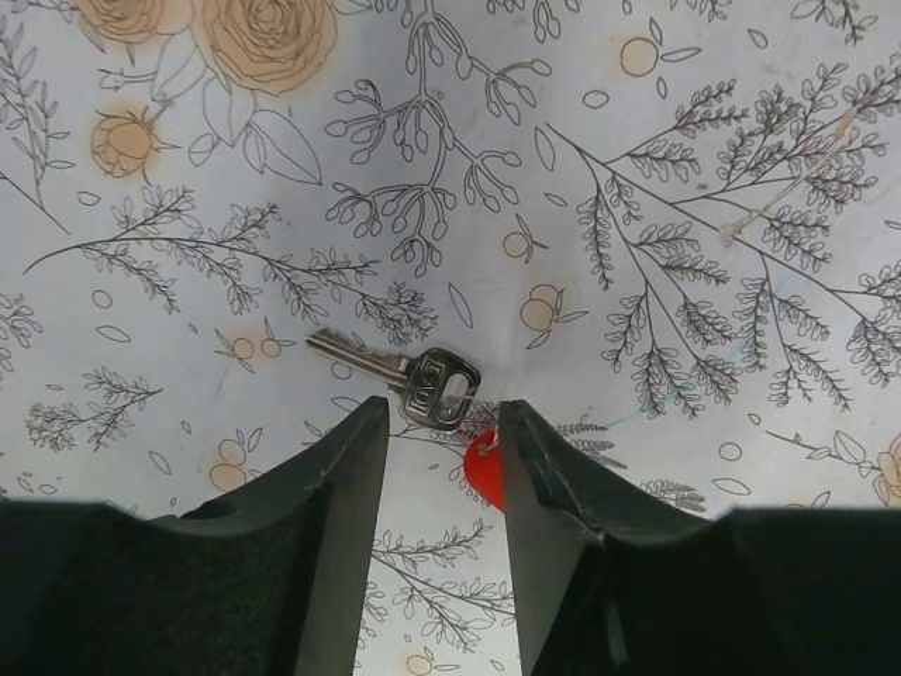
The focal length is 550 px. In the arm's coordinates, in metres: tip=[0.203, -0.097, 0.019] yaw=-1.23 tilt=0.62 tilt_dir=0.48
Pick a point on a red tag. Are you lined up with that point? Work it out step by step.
Red tag: at (483, 458)
Spot straight below the gripper: (445, 395)
Error right in the image ≈ 0.012 m
Error up in the image ≈ -0.018 m
Image right, in the arm's axes = (cos(yaw), sin(yaw)) = (cos(-1.23), sin(-1.23)) = (0.334, -0.942)
Image up, in the arm's axes = (-sin(yaw), cos(yaw)) = (0.942, 0.334)
Move = error right × image right + error up × image up = 0.012 × (0.334, -0.942) + (-0.018) × (0.942, 0.334) = (-0.013, -0.017) m
New position = tip + move = (0.203, -0.097) + (-0.013, -0.017) = (0.190, -0.114) m
Length of the move = √((-0.013)² + (-0.017)²) = 0.021 m
Lined up (within 0.02 m)? 0.021 ≥ 0.02, so no
